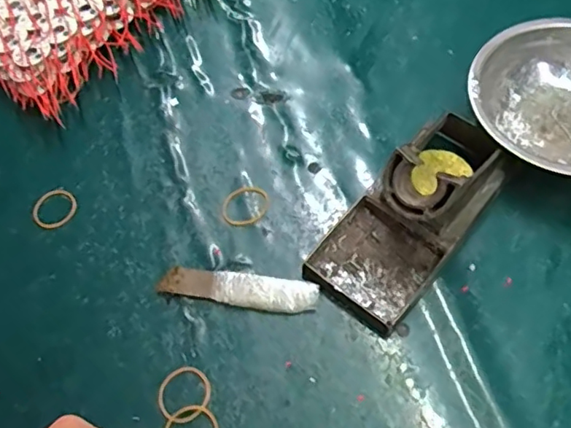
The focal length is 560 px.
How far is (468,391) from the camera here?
0.332 metres

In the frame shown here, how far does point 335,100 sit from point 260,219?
115 mm

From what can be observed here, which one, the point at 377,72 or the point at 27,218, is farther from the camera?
the point at 377,72

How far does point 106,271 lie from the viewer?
38.0 centimetres

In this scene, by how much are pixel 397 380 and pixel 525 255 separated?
4.66 inches

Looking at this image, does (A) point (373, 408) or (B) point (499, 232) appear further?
(B) point (499, 232)

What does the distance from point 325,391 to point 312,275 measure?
0.236 feet

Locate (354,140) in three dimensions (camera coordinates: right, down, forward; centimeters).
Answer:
(5.1, -5.5, 41.6)

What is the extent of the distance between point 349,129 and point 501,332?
0.574 feet

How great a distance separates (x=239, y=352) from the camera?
13.81 inches

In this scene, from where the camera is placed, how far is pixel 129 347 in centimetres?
35.6

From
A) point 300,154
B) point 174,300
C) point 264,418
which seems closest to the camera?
point 264,418

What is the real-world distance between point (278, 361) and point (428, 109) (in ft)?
0.716

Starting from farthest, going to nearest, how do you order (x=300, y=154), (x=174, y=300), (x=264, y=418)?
(x=300, y=154) > (x=174, y=300) > (x=264, y=418)

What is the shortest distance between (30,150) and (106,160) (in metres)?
0.064

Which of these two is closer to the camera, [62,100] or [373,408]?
[373,408]

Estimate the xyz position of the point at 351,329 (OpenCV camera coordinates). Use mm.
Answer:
(41, 73, 356)

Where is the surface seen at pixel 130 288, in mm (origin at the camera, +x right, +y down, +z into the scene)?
(-106, 51, 375)

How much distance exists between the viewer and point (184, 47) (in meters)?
0.472

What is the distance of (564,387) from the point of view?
0.332 m

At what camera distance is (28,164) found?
0.424 m

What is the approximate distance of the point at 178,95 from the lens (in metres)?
0.449

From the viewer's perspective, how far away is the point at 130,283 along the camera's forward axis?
1.234 ft
